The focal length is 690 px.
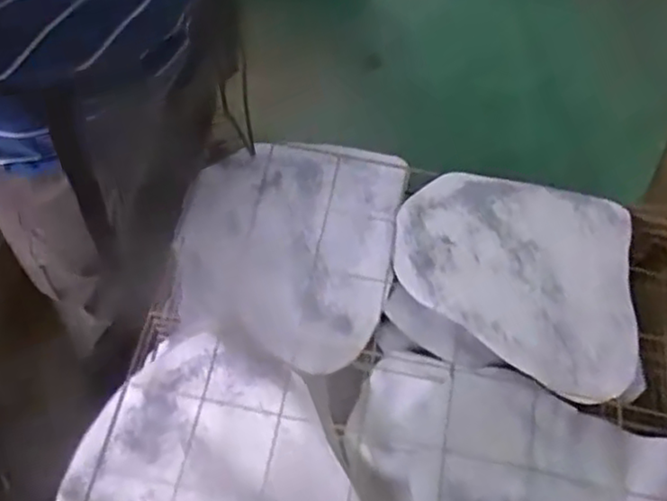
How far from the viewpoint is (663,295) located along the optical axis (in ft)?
3.33

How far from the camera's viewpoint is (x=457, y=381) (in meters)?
0.88

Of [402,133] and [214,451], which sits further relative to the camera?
[402,133]

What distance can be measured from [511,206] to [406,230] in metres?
0.16

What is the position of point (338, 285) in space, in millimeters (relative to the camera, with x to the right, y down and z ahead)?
(7, 47, 937)

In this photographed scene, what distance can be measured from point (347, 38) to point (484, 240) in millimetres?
1777

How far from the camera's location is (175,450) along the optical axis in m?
0.81

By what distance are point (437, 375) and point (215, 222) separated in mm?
369

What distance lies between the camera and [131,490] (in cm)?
76.6

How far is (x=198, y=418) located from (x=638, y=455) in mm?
529

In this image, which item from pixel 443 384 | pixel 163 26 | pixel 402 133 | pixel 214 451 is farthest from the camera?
pixel 402 133

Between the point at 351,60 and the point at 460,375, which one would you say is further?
the point at 351,60

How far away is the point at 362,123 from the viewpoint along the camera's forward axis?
2.57 meters

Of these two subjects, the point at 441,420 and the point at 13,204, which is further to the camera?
the point at 441,420

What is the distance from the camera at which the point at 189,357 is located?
86.6 centimetres

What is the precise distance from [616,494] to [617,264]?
314 millimetres

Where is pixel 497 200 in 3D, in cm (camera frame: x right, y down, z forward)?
(23.1, -7.1, 99.2)

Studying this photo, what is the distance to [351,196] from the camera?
99.6cm

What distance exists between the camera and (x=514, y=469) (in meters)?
0.83

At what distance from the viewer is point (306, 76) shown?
8.630 ft

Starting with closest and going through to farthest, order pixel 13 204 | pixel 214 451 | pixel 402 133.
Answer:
1. pixel 13 204
2. pixel 214 451
3. pixel 402 133

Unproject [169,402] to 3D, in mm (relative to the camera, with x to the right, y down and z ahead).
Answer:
(-203, 188, 841)

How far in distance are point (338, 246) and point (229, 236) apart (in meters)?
0.15
